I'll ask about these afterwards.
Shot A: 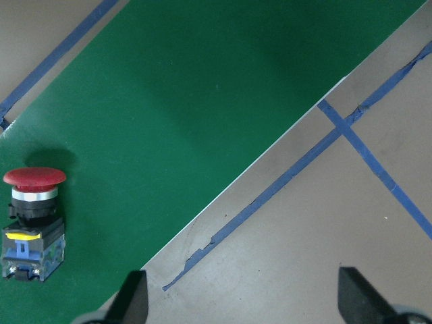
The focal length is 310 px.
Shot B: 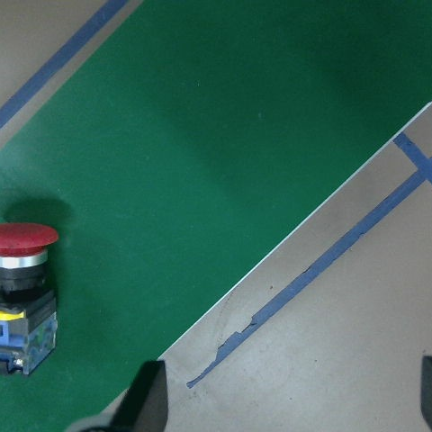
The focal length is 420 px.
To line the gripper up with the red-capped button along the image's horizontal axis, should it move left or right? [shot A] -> left
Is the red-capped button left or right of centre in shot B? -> left
